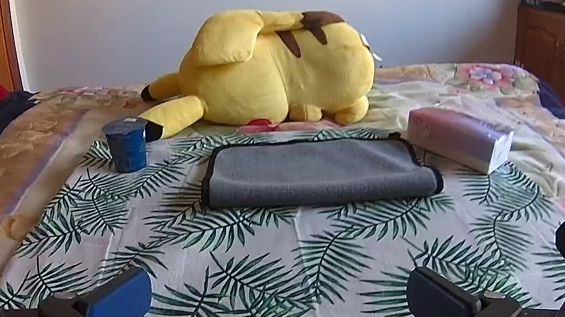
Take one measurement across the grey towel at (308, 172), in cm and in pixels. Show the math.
Actual span ≈ 27.8 cm
Edges: (205, 177), (432, 167)
Apparent span = √((432 - 205)² + (177 - 167)²) = 227 px
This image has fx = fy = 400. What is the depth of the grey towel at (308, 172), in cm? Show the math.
Depth = focal length × actual span / apparent span = 400 × 27.8 / 227 = 49.0 cm
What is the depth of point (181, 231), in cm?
40.4
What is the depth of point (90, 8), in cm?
151.3
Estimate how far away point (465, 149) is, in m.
0.533
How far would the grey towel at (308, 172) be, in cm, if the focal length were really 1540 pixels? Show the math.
Depth = focal length × actual span / apparent span = 1540 × 27.8 / 227 = 188.6 cm
